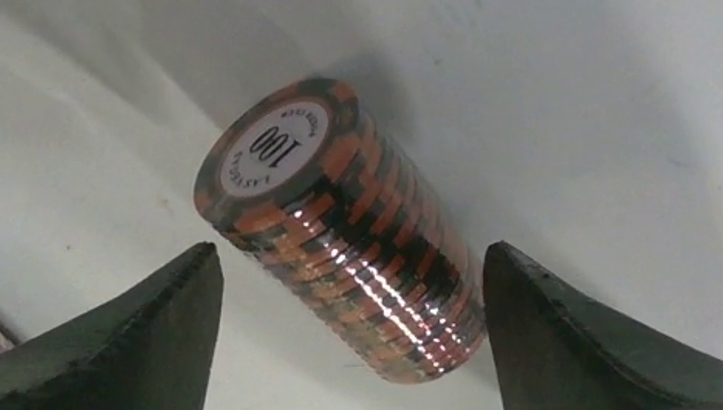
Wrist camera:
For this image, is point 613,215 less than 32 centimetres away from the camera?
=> Yes
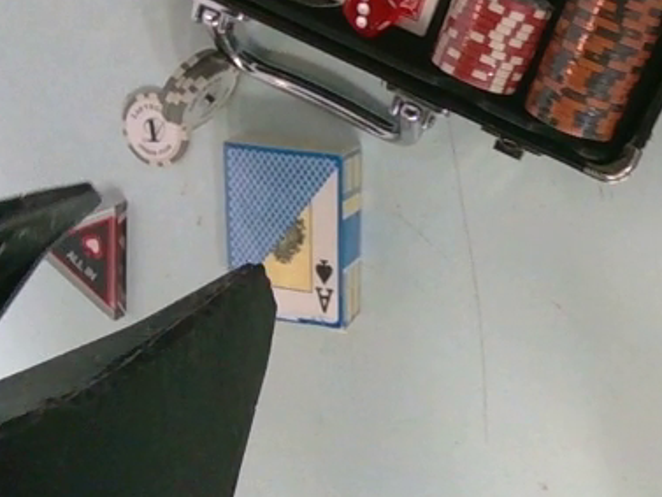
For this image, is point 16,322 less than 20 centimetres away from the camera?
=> No
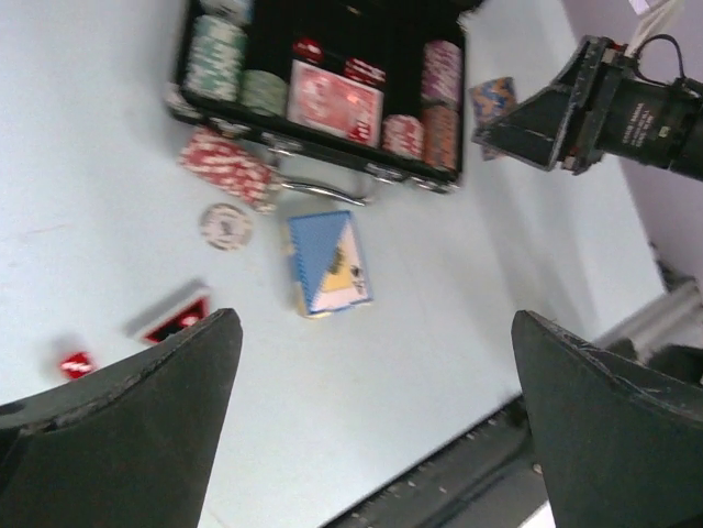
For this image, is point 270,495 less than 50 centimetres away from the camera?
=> Yes
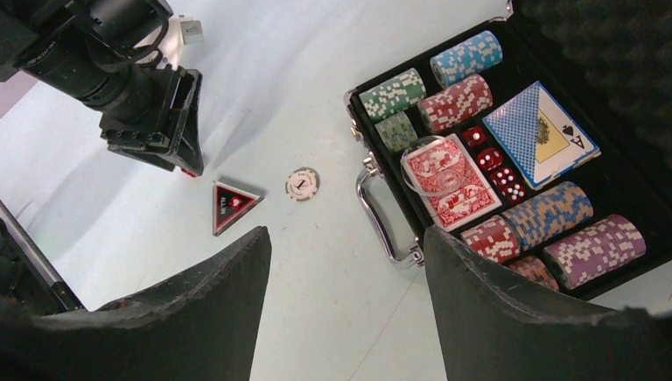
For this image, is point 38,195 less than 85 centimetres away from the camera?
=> Yes
